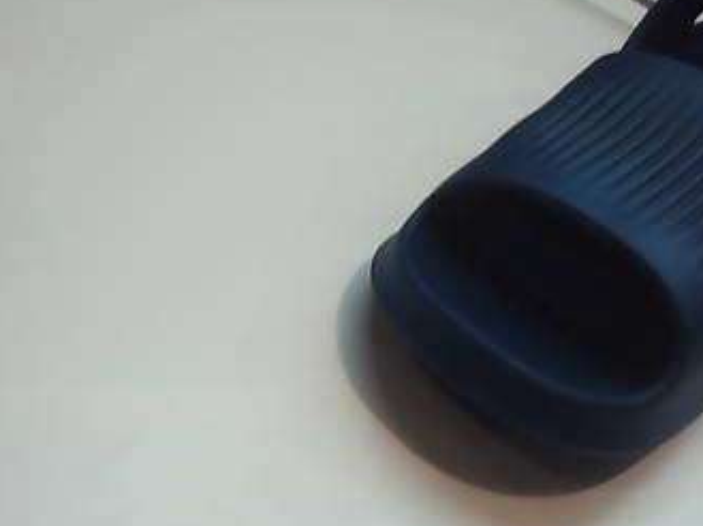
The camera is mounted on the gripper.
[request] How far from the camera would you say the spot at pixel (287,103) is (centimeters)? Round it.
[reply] roughly 41 centimeters
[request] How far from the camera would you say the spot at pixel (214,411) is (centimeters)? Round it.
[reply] roughly 27 centimeters
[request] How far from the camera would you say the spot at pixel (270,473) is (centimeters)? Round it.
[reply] roughly 26 centimeters
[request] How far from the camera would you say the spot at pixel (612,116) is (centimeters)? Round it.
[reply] roughly 32 centimeters
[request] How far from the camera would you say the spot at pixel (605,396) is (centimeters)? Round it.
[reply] roughly 26 centimeters
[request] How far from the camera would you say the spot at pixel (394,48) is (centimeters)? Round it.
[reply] roughly 48 centimeters
